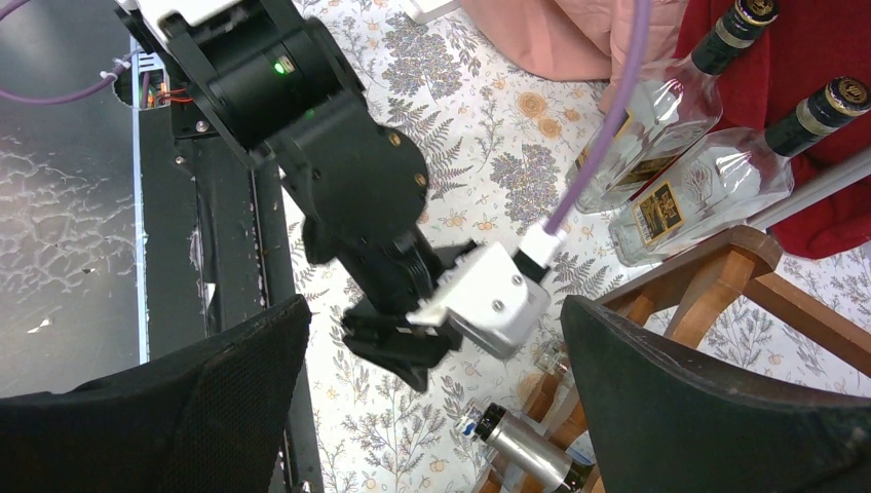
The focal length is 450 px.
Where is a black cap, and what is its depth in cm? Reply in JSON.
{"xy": [491, 418], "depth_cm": 32.3}
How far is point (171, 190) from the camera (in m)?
0.512
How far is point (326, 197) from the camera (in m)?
0.193
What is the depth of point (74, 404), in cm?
5.8
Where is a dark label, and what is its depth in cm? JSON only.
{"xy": [657, 215], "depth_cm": 44.0}
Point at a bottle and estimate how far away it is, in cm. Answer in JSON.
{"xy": [727, 179], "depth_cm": 35.8}
